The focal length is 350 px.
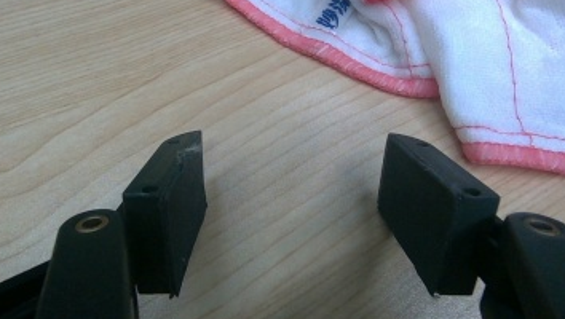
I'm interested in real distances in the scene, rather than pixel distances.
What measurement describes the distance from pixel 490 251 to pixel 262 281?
0.056 meters

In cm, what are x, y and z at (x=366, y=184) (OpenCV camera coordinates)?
(2.6, 0.8, 11.2)

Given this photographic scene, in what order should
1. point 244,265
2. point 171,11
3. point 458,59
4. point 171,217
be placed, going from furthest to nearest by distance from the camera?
1. point 171,11
2. point 458,59
3. point 244,265
4. point 171,217

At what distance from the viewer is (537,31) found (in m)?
0.125

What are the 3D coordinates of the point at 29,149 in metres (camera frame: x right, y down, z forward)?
(-0.085, -0.003, 0.110)

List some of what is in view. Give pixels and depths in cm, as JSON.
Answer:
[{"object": "cloth", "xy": [433, 45], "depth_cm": 12.2}]

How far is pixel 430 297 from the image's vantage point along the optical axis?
0.098 metres

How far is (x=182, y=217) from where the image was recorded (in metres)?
0.073

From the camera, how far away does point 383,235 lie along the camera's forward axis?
0.105m

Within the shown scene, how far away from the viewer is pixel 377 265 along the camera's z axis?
0.332 ft

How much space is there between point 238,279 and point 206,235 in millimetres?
16

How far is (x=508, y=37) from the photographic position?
12.2cm

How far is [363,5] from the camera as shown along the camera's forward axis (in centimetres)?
13.6

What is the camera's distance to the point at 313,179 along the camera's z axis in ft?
0.367

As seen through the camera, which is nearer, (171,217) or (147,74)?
(171,217)

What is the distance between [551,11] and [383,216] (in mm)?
96

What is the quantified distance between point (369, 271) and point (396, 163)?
0.034 meters

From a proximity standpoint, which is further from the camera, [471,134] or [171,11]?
[171,11]
